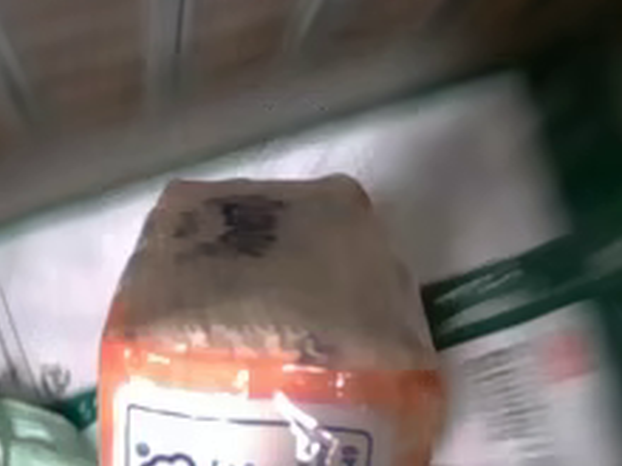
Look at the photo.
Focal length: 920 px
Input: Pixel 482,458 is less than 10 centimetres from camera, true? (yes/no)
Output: No.
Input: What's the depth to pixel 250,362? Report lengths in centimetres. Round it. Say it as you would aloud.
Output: Six centimetres.
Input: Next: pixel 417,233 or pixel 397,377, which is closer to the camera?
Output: Pixel 397,377.
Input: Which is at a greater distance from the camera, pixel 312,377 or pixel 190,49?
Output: Pixel 190,49.
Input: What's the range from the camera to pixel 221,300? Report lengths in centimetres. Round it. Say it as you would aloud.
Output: Six centimetres.
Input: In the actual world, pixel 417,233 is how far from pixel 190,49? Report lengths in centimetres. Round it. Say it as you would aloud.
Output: Nine centimetres.
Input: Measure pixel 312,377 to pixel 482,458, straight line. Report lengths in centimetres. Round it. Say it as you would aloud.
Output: Twenty-two centimetres.
